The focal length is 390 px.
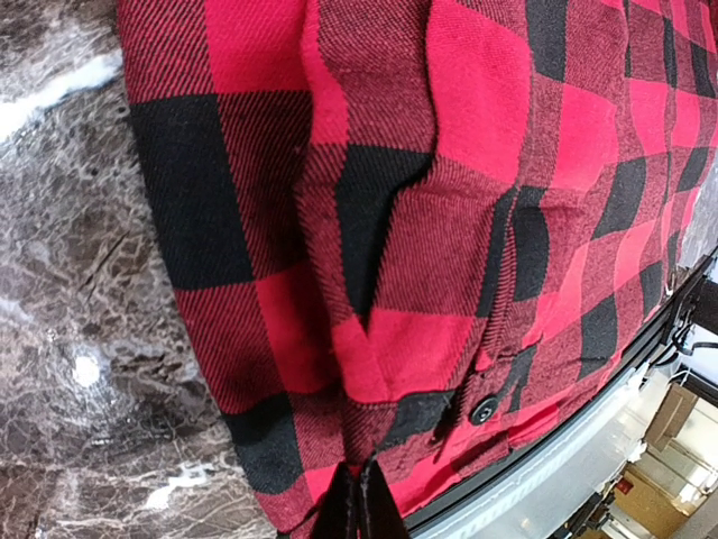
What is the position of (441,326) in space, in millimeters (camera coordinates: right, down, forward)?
(22, 13, 90)

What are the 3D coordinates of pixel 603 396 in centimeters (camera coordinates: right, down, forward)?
(23.0, 11.4, 28.3)

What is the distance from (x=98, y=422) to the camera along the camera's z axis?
84mm

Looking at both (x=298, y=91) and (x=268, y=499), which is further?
(x=268, y=499)

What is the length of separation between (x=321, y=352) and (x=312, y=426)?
2.6 cm

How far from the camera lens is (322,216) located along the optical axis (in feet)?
0.25

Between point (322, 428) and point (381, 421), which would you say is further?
point (322, 428)

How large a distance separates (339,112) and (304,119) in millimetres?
10

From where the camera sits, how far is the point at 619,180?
13.6cm

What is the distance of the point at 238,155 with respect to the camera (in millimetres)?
72

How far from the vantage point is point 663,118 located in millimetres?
154

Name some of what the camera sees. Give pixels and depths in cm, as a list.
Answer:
- black button (484,410): 11.5 cm
- checked shirt (449,224): 8.5 cm

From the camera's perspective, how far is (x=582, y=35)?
0.10 metres

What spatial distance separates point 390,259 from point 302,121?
0.03 m

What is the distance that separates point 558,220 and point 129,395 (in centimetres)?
14.1

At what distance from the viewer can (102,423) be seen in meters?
0.09

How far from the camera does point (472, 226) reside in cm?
8.8

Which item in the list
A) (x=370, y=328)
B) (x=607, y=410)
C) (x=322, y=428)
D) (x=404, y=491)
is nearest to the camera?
(x=370, y=328)
